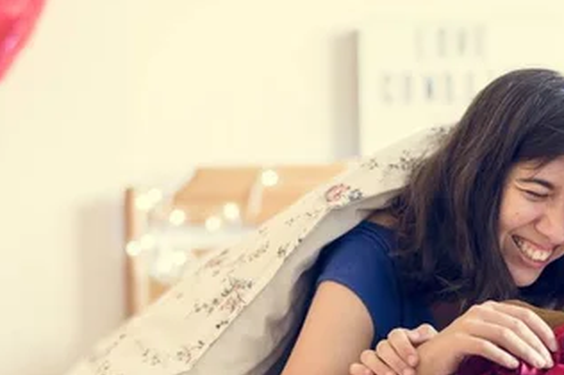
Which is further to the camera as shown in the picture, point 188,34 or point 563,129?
point 188,34

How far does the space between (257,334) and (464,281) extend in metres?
0.32

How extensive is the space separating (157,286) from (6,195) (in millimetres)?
440

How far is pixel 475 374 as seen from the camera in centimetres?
122

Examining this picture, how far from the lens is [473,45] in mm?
2663

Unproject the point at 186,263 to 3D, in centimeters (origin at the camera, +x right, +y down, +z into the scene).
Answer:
(-23, 18, 270)

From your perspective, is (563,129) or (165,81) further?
(165,81)

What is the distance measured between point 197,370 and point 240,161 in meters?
1.12

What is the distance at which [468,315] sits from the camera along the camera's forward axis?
129 cm

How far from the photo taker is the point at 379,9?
272 cm

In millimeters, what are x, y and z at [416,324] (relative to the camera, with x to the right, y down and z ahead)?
(205, 208, 1687)

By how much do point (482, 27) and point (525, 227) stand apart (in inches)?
44.5

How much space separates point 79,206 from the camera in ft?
8.99

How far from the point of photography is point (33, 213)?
9.02 feet

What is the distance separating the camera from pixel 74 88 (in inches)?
108

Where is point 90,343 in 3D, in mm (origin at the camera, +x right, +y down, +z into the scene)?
(-472, 384, 2743)

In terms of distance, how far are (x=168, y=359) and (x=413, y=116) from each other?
3.89 feet

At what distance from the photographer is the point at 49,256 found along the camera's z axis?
9.01 ft

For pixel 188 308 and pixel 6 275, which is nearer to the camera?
pixel 188 308

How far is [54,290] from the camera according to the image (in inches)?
108

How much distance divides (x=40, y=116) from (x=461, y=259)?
143 centimetres
